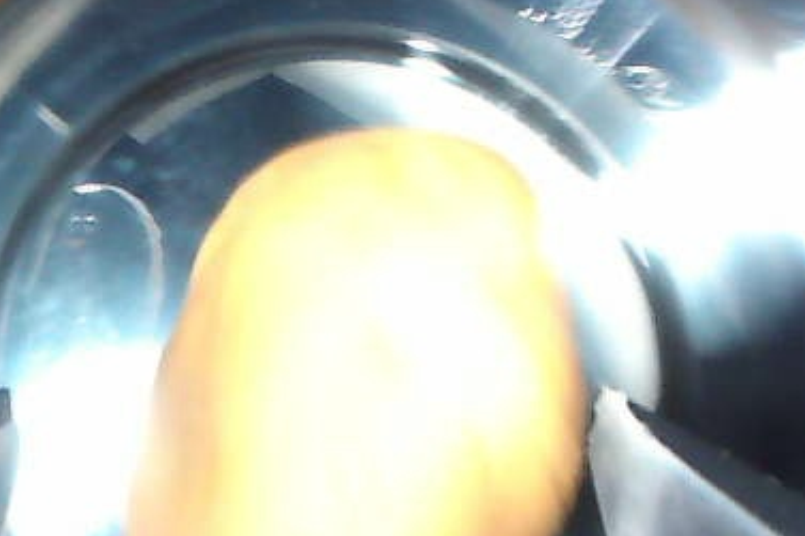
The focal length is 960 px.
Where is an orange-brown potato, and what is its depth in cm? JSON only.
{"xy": [359, 470], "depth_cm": 11.5}
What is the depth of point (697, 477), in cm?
10.4
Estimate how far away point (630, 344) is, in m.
0.18
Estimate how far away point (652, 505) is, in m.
0.11
